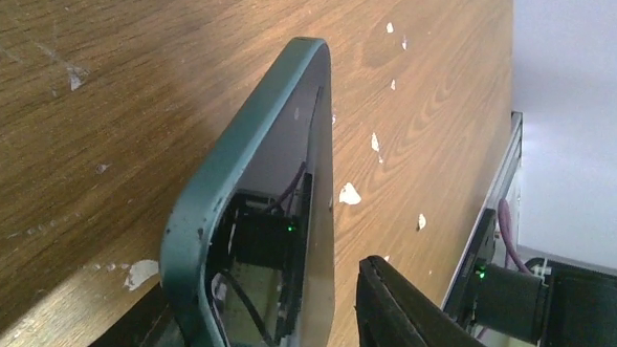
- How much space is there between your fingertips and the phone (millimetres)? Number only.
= 20
